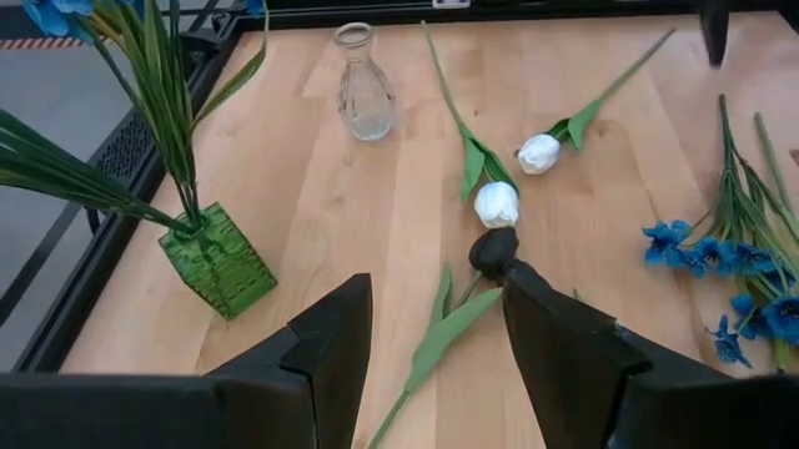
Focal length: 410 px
Tell me whether the jaws would still fall short of the white tulip near [497, 197] once pushed 20 centimeters along their axis. (Y/N)
Y
Find the left/right offset of the stem near [403, 397] relative to the tips of the gripper. I need it in centimetres. A rough figure will do. Tell me briefly.
From here, 1 centimeter left.
Say whether the arm needs to shift left or right to align with the white tulip near [497, 197]. Tell me briefly.
Easy: right.
Is the green vase inside 40 centimeters of the manipulator's finger tips? (Y/N)
Y
Suppose you drive the end effector forward by 20 centimeters. Would you still come up short of the stem near [403, 397]? (Y/N)
N
What's the vertical misalignment between the gripper heading and the stem near [403, 397], seen in the wrist cam? I need it in centimetres. A rough figure will do. Tell me briefly.
A correction of 15 centimeters down.
